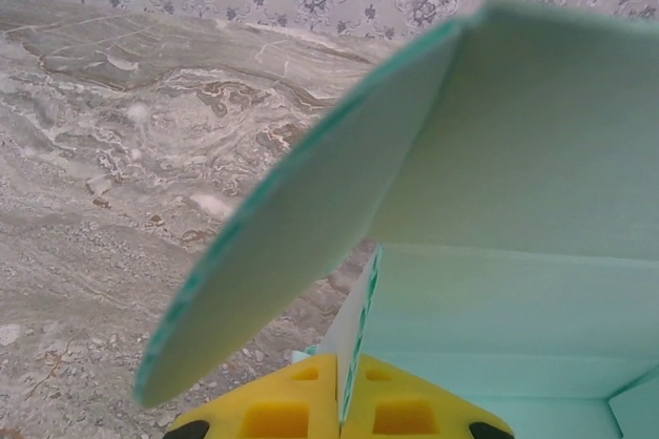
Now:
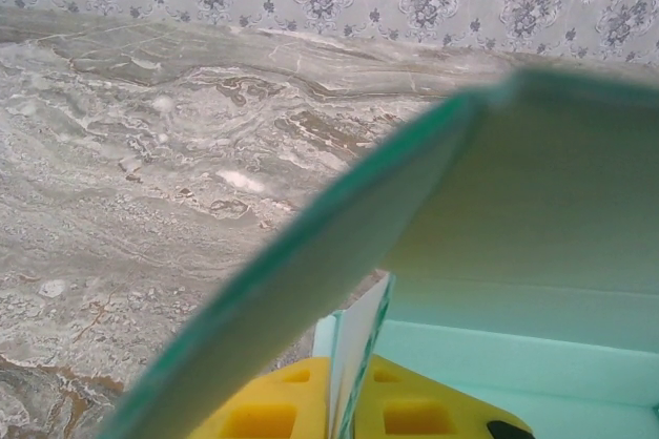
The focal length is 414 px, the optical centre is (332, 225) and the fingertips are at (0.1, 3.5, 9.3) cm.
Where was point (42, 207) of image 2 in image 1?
[0, 236]
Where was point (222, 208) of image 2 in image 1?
[194, 239]
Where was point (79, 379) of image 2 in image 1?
out of view
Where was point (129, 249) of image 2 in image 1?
[92, 287]
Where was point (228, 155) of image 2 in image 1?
[204, 176]
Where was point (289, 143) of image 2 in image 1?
[270, 162]
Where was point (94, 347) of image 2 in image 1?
[47, 405]
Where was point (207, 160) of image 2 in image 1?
[182, 181]
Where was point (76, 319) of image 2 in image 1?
[29, 372]
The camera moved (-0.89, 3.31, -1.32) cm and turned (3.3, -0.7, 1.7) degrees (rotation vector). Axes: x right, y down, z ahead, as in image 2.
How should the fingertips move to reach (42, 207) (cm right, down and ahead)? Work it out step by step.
In image 1: (0, 236)
Lens distortion: small
Without the rotation = (0, 236) rotated by (-3.3, 0.7, -1.7) degrees = (8, 269)
Shift in y = 269 - 207 = 62 px
Pixels from centre = 269 - 225 = 44 px
Depth = (focal length * move down - pixels from centre * move ahead) / shift = (414 * 3.31 - 44 * (-1.32)) / 62 = (1370.34 - (-58.08)) / 62 = 1428.42 / 62 = 23.0 cm
Right of the camera ≈ -16.3 cm
Down from the camera ≈ -1.0 cm
Offset = (right, down, depth) - fingertips = (-16.3, -1.0, 23.0) - (0.1, 3.5, 9.3) = (-16.4, -4.5, 13.7) cm
Between the fingers? no
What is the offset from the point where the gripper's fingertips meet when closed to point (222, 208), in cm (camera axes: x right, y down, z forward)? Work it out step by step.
In image 1: (194, 239)
Lens distortion: small
Without the rotation = (194, 239) rotated by (-3.3, 0.7, -1.7) degrees = (200, 267)
Shift in y = 267 - 208 = 59 px
Pixels from centre = 267 - 225 = 42 px
Depth = (focal length * move down - pixels from centre * move ahead) / shift = (414 * 3.31 - 42 * (-1.32)) / 59 = (1370.34 - (-55.44)) / 59 = 1425.78 / 59 = 24.2 cm
Right of the camera = (x - centre x) * depth / focal length = (222 - 332) * 24.2 / 414 = -6.4 cm
Down from the camera = (y - centre y) * depth / focal length = (208 - 225) * 24.2 / 414 = -1.0 cm
Offset = (right, down, depth) - fingertips = (-6.4, -1.0, 24.2) - (0.1, 3.5, 9.3) = (-6.5, -4.5, 14.9) cm
Between the fingers? no
